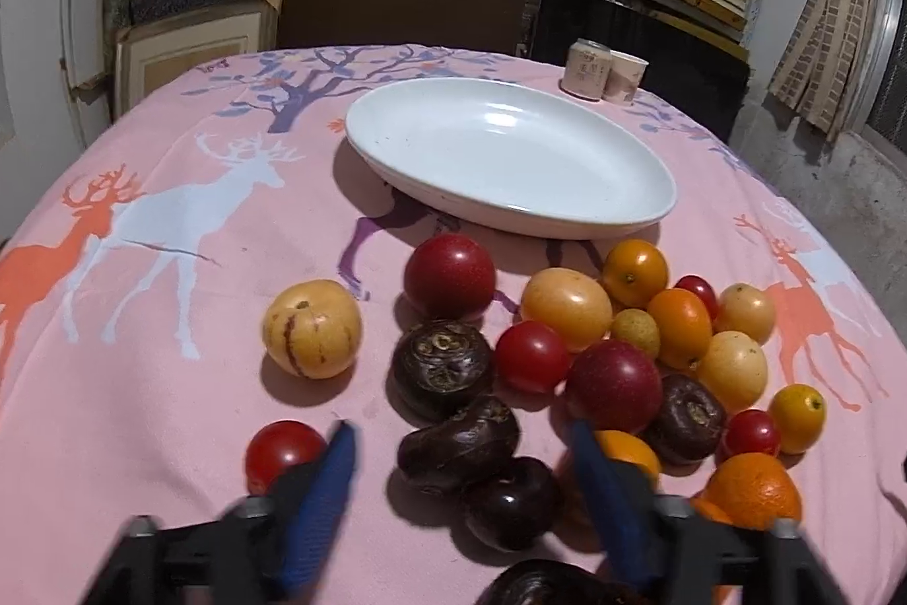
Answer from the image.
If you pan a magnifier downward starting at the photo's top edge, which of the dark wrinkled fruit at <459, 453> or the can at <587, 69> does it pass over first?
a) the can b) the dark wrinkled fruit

a) the can

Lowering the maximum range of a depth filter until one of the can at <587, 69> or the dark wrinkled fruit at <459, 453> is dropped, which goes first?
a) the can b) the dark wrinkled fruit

a) the can

